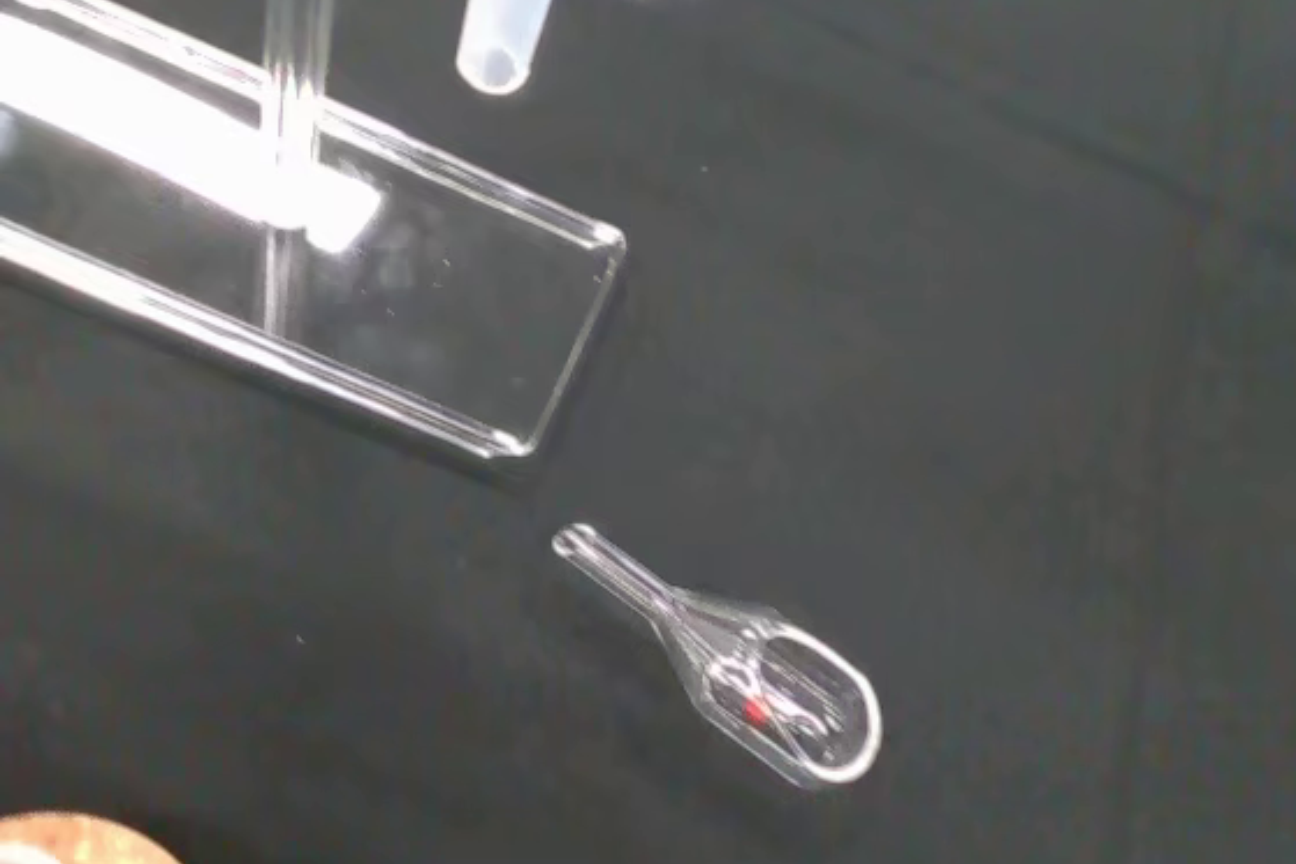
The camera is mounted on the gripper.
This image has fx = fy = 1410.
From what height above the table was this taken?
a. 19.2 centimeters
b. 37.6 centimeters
b
